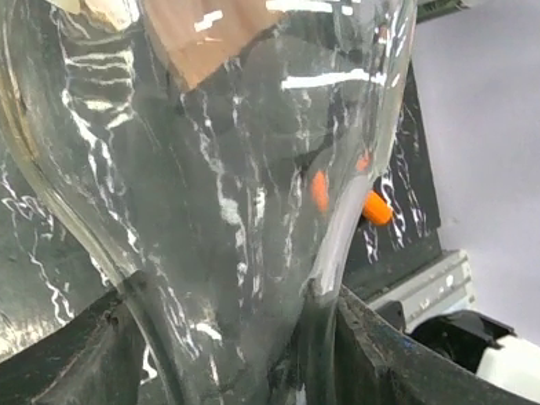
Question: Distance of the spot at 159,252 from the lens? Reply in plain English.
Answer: The camera is 10.1 centimeters from the spot at 159,252.

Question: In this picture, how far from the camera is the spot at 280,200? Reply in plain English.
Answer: 10.2 centimeters, roughly.

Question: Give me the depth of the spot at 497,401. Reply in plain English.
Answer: Roughly 7.5 centimeters from the viewpoint.

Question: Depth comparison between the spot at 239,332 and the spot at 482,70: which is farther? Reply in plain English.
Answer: Probably the spot at 482,70.

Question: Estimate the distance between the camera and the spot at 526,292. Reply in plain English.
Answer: Approximately 79.2 centimeters.

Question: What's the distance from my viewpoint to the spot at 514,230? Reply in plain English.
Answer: Approximately 78.3 centimeters.

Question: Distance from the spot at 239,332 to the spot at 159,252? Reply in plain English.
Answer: Best guess: 2.0 centimeters.

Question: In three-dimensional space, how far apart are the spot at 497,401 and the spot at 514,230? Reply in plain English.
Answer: Close to 76.5 centimeters.

